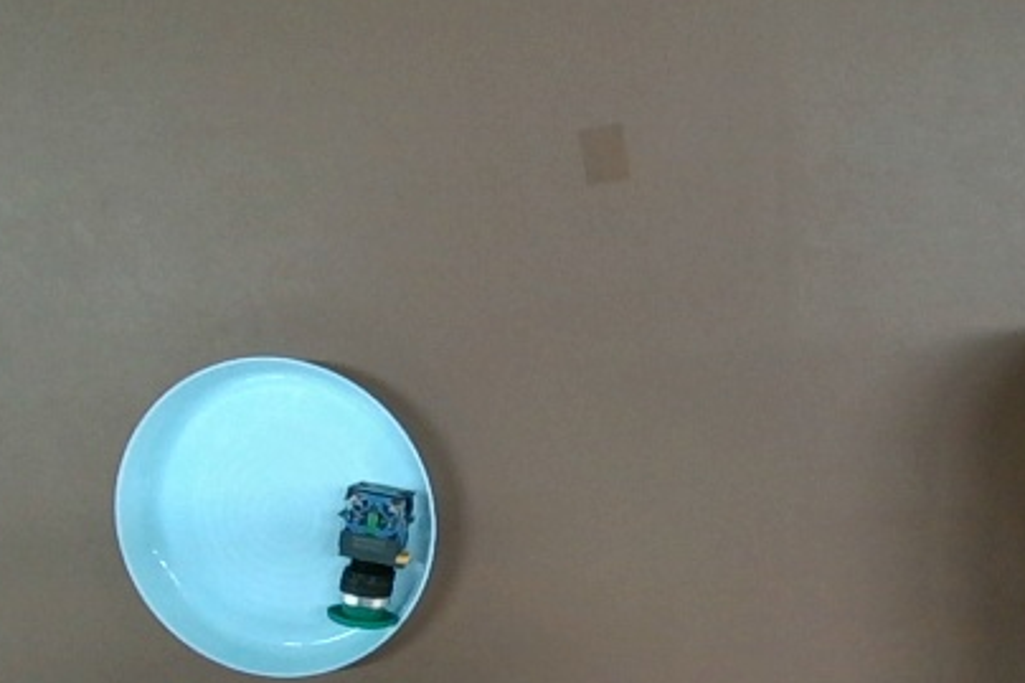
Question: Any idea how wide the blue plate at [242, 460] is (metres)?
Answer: approx. 0.188 m

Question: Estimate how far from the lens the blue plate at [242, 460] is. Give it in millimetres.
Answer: approx. 572 mm

